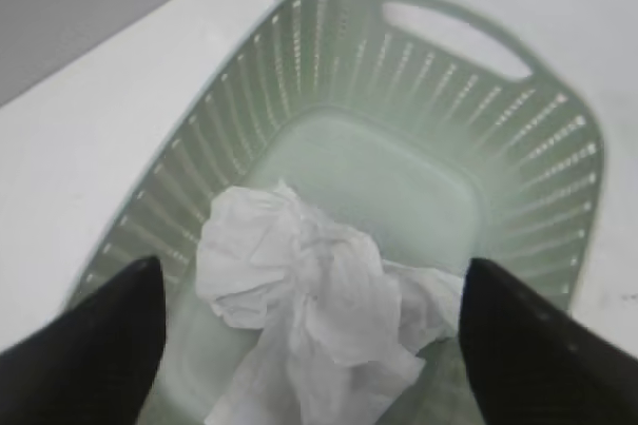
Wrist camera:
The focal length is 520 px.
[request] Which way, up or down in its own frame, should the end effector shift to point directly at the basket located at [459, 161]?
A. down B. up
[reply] A
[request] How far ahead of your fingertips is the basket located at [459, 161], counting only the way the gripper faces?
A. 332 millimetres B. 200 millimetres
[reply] B
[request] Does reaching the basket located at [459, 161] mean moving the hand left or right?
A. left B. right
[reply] B
